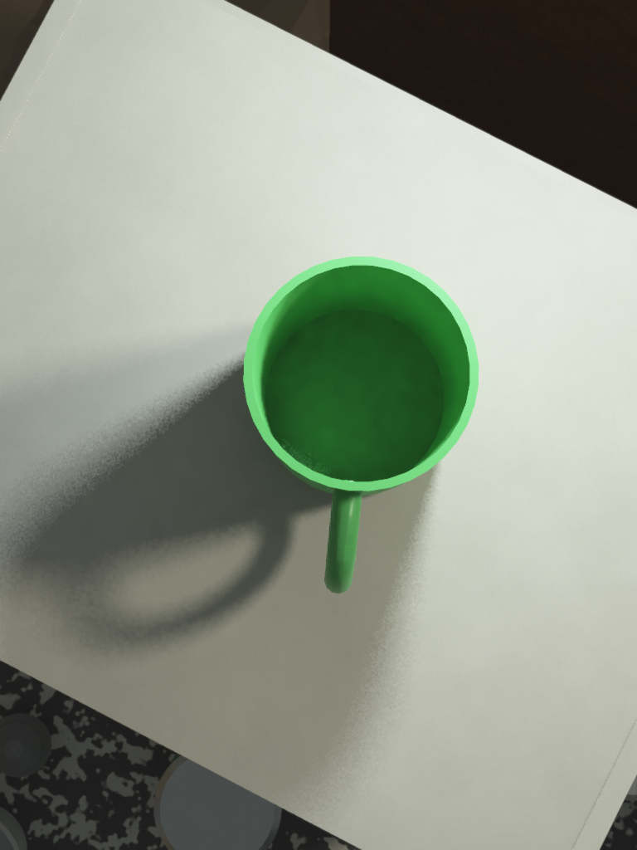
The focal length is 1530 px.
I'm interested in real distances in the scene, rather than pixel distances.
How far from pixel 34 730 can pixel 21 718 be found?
12mm

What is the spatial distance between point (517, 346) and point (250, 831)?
1.266ft

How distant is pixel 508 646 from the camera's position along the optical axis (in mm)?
615

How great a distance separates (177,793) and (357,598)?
0.312 m

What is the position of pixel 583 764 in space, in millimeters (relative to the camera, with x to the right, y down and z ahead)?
(106, 136, 612)

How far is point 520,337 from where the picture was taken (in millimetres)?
623

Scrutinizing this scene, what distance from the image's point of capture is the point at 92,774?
3.238ft

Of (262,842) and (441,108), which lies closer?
(262,842)

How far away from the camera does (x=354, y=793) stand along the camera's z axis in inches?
24.08

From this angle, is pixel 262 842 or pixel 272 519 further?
pixel 262 842

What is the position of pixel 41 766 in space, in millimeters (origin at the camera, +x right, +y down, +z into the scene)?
(-175, 216, 965)

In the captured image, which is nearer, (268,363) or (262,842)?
(268,363)

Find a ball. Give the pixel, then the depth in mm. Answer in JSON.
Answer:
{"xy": [23, 744], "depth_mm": 950}

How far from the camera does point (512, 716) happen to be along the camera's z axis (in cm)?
61.3

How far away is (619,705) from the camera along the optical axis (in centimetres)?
61.3

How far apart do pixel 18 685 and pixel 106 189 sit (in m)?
0.463

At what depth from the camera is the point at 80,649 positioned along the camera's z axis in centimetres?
61.6

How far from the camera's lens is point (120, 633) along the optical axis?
2.021ft
